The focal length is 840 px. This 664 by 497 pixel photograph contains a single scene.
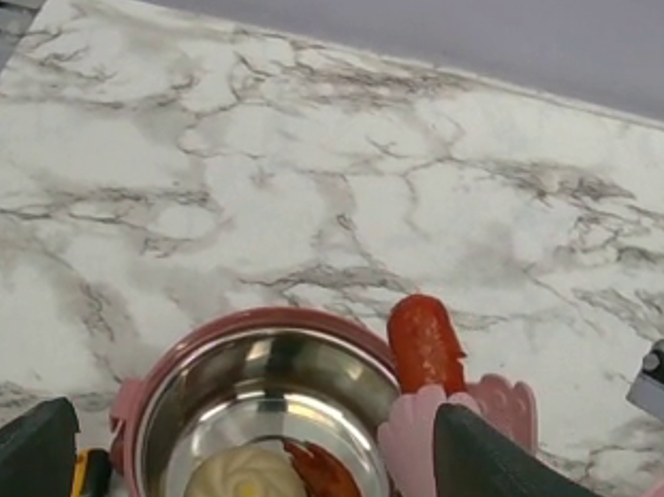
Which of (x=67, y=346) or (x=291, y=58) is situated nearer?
(x=67, y=346)

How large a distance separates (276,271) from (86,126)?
0.165 m

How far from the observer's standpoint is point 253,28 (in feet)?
2.063

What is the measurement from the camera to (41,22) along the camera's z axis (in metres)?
0.602

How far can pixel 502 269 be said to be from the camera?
527 mm

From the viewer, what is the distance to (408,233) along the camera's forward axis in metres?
0.533

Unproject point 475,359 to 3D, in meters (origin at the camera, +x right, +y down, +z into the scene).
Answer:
(0.082, 0.064, 0.485)

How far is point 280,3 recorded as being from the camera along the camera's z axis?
0.623m

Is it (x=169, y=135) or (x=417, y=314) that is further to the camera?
(x=169, y=135)

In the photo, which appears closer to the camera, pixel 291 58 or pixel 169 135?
pixel 169 135

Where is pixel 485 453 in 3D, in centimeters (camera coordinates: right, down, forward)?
(2.1, 2.9, 11.6)

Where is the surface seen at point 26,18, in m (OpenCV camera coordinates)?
(-0.224, -0.169, 0.617)

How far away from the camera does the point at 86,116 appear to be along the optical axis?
1.816 ft

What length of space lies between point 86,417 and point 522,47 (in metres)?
0.396

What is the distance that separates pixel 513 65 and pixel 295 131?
0.569 ft

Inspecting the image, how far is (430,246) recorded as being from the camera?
0.530 m

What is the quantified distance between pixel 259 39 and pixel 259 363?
29.5 centimetres

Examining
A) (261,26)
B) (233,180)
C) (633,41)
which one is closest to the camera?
(233,180)

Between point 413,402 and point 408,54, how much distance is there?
380mm

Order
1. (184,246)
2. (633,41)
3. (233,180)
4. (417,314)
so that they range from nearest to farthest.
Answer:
(417,314) → (184,246) → (233,180) → (633,41)

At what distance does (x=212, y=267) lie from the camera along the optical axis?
1.625 ft

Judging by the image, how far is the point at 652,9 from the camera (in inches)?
22.64

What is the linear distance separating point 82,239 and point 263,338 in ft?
0.502
